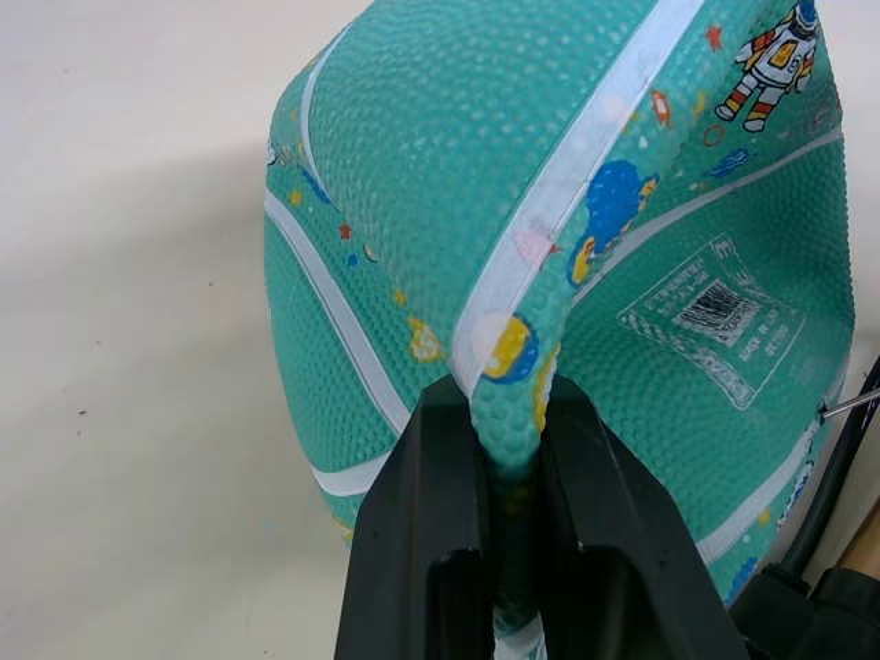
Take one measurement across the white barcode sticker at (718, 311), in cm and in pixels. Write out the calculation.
Real span ≈ 3.7 cm
Endpoints: (666, 273), (781, 359)
Span in pixels = √((781 - 666)² + (359 - 273)²) = 144 px
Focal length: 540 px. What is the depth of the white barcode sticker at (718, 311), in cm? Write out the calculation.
Depth = focal length × real span / span in pixels = 540 × 3.7 / 144 = 13.9 cm
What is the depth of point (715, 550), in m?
0.109
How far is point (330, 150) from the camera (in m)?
0.102
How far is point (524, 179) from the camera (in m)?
0.072
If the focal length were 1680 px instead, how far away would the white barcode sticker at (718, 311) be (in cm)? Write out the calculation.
Depth = focal length × real span / span in pixels = 1680 × 3.7 / 144 = 43.2 cm
